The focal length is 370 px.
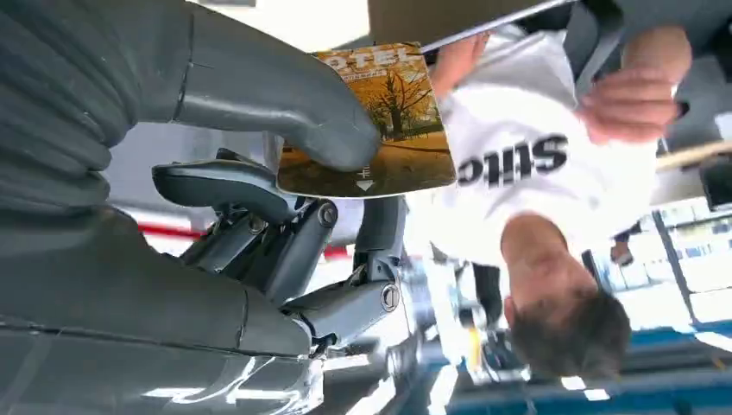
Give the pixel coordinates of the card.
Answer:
(381, 121)

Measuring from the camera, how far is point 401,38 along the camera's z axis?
259 millimetres

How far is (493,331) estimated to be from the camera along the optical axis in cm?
178.5

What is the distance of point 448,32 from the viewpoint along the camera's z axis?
0.816 feet

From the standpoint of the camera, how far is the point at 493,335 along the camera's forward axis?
1.814 metres
